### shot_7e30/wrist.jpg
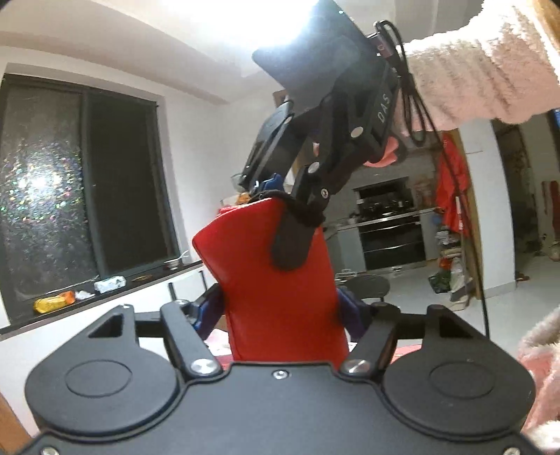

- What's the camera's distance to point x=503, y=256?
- 1.659 m
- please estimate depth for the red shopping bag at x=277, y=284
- 0.124 m
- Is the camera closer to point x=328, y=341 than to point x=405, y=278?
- yep
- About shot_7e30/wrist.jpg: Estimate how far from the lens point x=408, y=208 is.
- 3.162 m
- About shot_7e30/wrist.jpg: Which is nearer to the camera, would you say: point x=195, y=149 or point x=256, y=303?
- point x=256, y=303
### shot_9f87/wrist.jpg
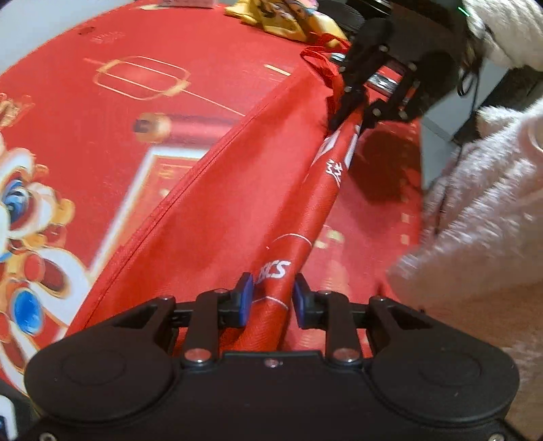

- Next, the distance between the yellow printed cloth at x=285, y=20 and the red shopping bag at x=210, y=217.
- 0.444 m
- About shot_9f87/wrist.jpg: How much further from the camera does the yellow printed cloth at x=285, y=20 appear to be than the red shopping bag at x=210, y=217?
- 0.189 m
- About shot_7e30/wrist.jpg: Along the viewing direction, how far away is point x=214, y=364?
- 0.064 m
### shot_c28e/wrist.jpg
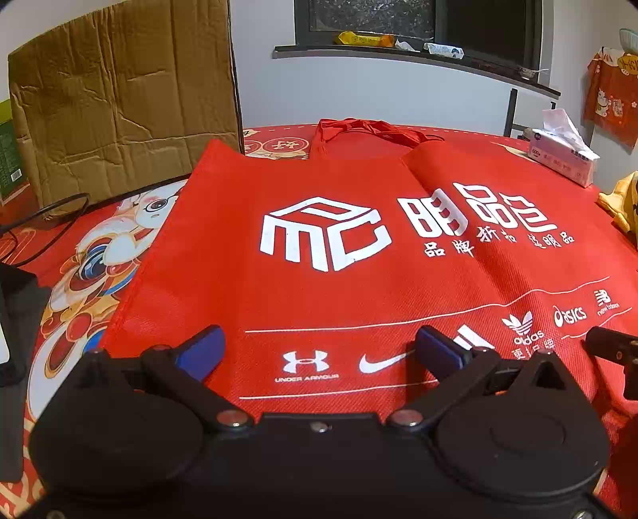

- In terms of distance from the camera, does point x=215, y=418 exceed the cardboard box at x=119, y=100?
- nope
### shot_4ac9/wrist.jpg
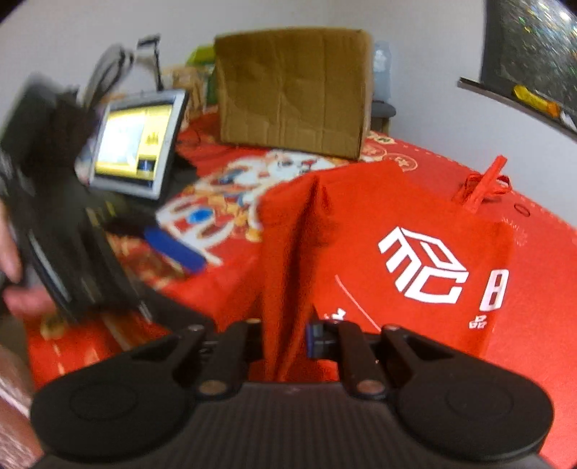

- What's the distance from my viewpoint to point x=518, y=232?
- 0.314 m
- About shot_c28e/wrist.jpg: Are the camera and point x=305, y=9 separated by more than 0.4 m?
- yep
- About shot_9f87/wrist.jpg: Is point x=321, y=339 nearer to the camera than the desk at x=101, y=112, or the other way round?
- point x=321, y=339
